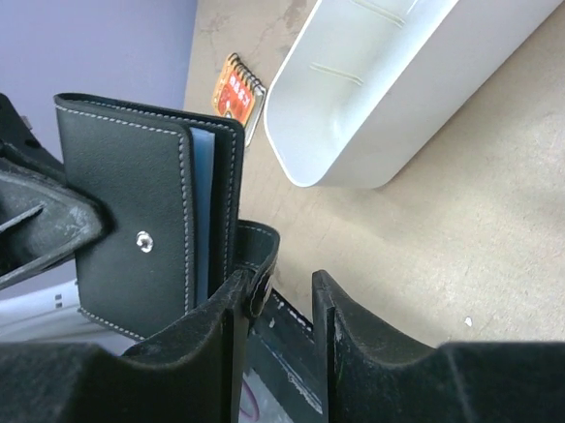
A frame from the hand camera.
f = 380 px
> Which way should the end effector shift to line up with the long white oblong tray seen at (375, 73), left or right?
right
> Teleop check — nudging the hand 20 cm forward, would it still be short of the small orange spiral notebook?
yes
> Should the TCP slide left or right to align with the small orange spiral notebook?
left
